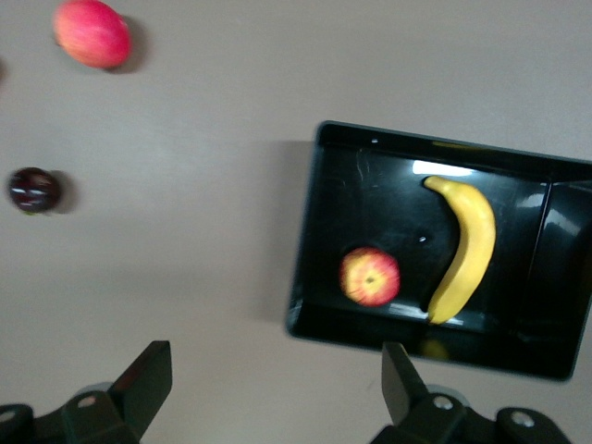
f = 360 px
What's the length of the vector from the black box at (323, 230) to the small red apple at (370, 276), in inches? Answer in a sentence.
I get 3.8 in.
Who's closer to the camera, the surface at (212, 181) or the small red apple at (370, 276)? Tell me briefly.
the small red apple at (370, 276)
Along the viewing direction, how far away is the yellow banana at (466, 250), in inches? Answer in a sentence.
I'd estimate 17.3 in.
What's the z-distance of the black box at (323, 230) from the camera, in inches? Tell me briefly.
About 19.1 in from the camera.
Under 30 in from the camera, the surface at (372, 359)?
Yes
What's the extra depth of the surface at (153, 307) beyond the surface at (468, 202), in inches? Tell me briefly.
About 3.1 in further away.
In three-dimensional space, how far apart are the yellow banana at (466, 250) and the surface at (239, 209), in inches? Tell me briefly.
Somewhere around 11.7 in.
